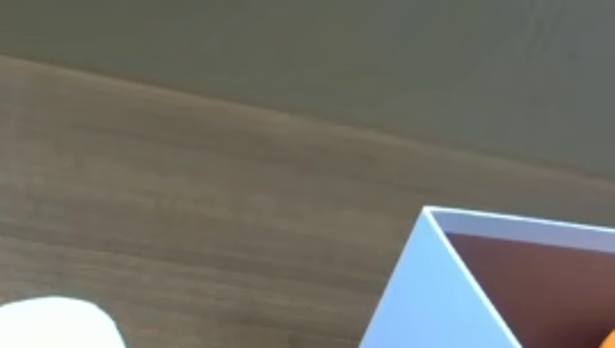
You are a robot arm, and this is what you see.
Q: I need to know if the point at (188, 3) is closer than 10 inches to the camera. True or false?
A: false
Q: Can you tell how far the point at (131, 188) is from the camera, in inches?
A: roughly 18.5 inches
Q: The point at (218, 12) nearer to the lens than the point at (147, 165)? True or false?
A: false
Q: Is the point at (140, 53) in front of the point at (14, 214), as seen from the camera? True or false?
A: false
Q: Give me the depth of the point at (312, 72). (in inches)
A: roughly 24.9 inches
